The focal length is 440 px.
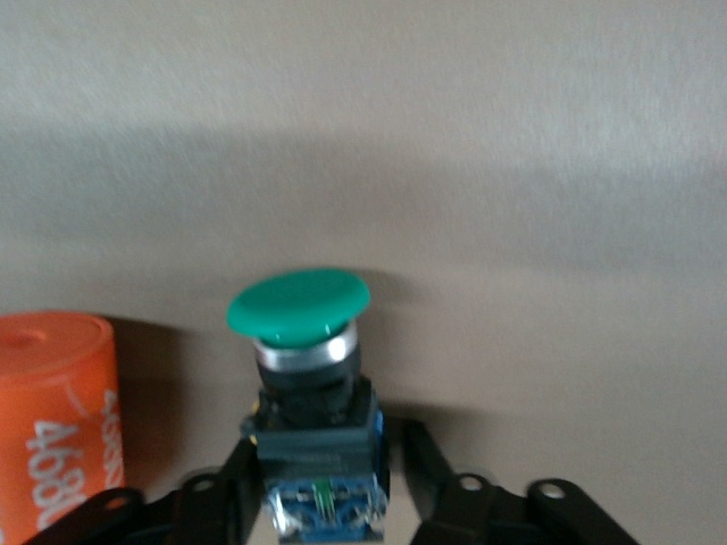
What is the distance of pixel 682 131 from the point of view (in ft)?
0.393

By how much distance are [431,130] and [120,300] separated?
11.1 cm

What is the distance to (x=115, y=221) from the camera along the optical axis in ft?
0.443

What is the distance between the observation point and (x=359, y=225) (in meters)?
0.131

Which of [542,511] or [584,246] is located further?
[584,246]

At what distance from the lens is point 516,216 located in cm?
12.8

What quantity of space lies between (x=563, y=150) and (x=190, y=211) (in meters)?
0.110

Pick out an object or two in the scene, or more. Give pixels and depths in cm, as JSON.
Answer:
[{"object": "orange cylinder", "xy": [51, 421], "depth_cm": 11.5}, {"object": "green-capped button", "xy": [309, 392], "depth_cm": 11.5}]

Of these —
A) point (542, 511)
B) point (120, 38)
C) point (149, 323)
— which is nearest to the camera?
point (542, 511)

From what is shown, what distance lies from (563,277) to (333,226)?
71 millimetres

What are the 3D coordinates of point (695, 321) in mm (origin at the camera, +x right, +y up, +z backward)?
(101, -14, -134)

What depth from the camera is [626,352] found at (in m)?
0.137

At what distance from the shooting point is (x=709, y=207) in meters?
0.125

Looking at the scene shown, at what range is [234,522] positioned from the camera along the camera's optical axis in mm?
119

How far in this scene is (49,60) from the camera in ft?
0.405

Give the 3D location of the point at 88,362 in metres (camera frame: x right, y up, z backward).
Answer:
(-0.078, -0.024, -0.122)

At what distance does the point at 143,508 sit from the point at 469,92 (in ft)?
0.456

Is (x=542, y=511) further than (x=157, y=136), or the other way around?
(x=157, y=136)
